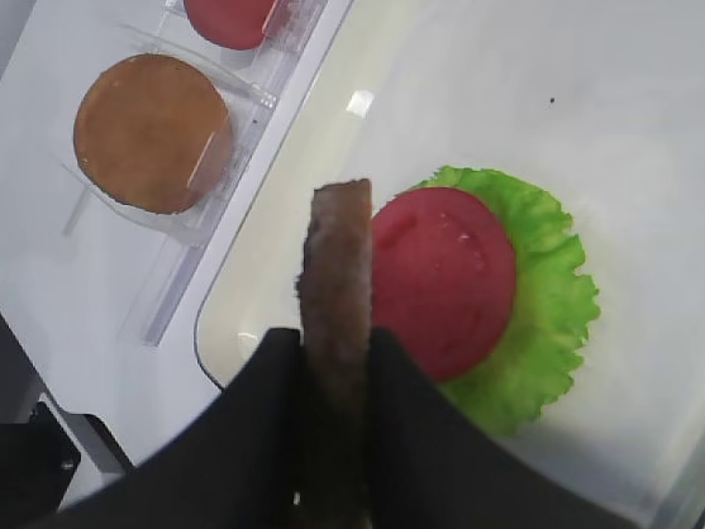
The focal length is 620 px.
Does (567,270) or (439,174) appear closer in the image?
(567,270)

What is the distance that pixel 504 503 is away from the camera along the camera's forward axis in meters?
0.06

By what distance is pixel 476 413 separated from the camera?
9.72 inches

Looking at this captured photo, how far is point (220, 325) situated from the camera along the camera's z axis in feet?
1.17

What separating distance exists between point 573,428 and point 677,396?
39 millimetres

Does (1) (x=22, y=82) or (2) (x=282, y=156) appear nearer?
(2) (x=282, y=156)

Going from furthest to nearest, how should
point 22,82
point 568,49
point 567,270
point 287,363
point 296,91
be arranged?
point 22,82, point 296,91, point 568,49, point 567,270, point 287,363

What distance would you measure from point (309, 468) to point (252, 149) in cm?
31.1

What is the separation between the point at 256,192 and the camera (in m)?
0.35

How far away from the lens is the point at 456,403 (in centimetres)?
25.3

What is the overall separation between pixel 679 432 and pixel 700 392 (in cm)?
1.6

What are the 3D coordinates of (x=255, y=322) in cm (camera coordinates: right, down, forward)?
(-5.7, 3.4, 36.2)

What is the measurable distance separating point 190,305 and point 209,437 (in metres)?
0.33

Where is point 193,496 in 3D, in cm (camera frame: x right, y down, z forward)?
(-1.6, 2.4, 6.4)

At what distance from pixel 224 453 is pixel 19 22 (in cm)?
79.1

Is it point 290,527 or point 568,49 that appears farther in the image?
point 568,49

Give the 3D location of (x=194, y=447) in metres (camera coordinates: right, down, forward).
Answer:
(-0.019, 0.022, 0.077)

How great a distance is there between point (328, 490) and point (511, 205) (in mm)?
175

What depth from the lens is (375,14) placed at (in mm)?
335

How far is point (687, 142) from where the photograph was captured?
241mm

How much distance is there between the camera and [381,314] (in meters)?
0.27

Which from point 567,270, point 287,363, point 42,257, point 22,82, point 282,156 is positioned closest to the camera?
point 287,363

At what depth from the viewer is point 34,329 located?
52.0 centimetres
